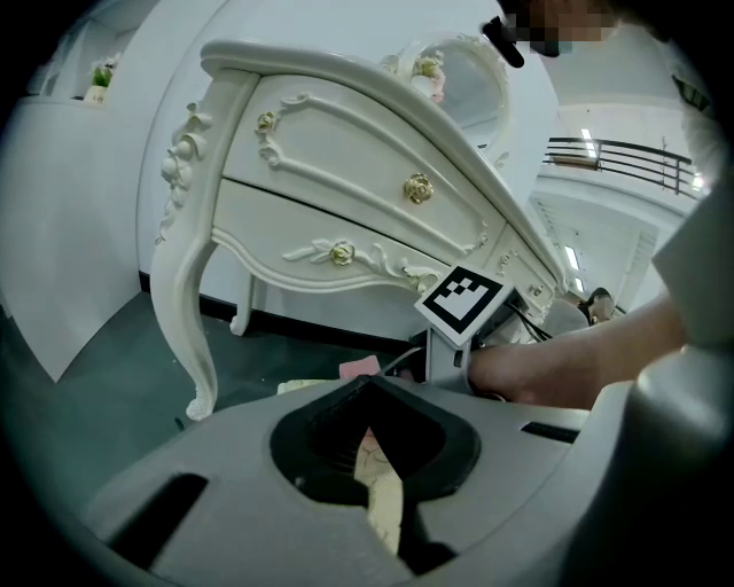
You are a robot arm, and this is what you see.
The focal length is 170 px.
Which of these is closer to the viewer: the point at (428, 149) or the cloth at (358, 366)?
the point at (428, 149)
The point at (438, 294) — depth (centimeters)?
14.9 centimeters
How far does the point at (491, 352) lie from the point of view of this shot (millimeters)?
102 millimeters
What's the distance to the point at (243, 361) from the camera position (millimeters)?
549 millimeters
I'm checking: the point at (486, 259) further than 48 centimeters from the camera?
no
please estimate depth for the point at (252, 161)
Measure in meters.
0.124 meters
